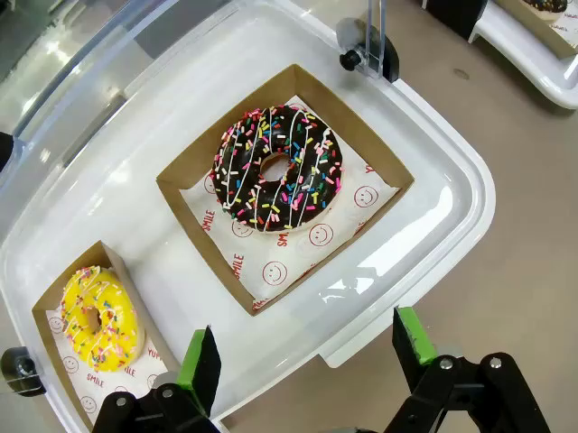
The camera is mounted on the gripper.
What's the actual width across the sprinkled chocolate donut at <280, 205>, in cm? 8.9cm.
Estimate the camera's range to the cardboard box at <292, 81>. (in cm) 24.3cm.
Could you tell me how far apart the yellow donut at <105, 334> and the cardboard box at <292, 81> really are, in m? 0.255m.
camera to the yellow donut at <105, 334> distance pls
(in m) 0.228m.
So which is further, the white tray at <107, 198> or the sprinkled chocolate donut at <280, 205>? The white tray.
